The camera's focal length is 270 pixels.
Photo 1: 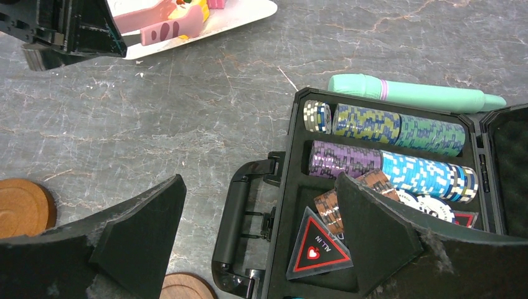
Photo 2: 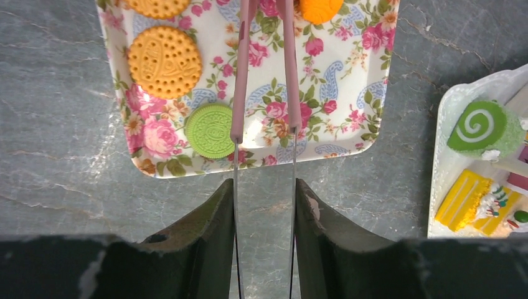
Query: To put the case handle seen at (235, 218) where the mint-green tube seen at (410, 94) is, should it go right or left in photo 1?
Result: right
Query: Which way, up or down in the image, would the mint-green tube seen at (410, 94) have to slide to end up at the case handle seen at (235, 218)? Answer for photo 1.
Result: down
